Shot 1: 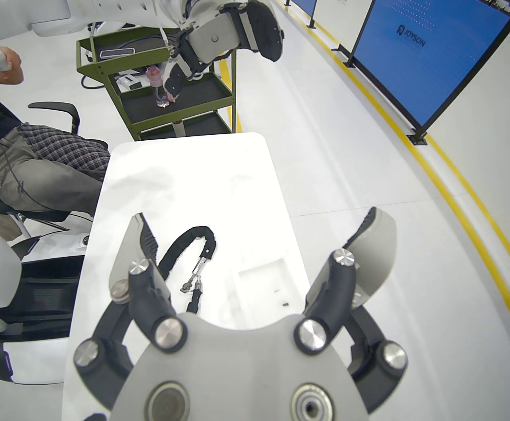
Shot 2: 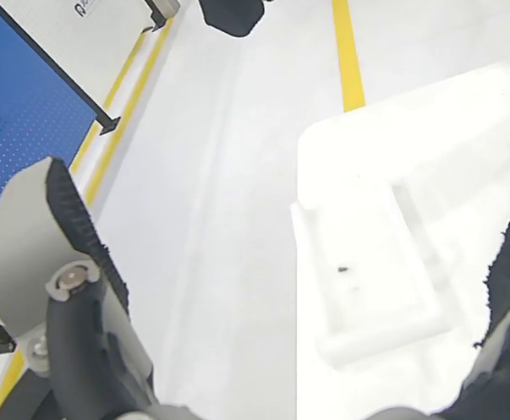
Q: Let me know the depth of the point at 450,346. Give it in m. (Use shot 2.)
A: 0.47 metres.
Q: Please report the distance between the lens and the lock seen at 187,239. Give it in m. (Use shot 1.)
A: 0.53 metres.
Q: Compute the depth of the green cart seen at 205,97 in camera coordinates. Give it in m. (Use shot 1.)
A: 1.17 metres.
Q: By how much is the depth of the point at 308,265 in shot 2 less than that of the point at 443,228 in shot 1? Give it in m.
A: 0.73 metres.
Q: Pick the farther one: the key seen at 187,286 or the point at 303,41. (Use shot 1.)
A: The point at 303,41.
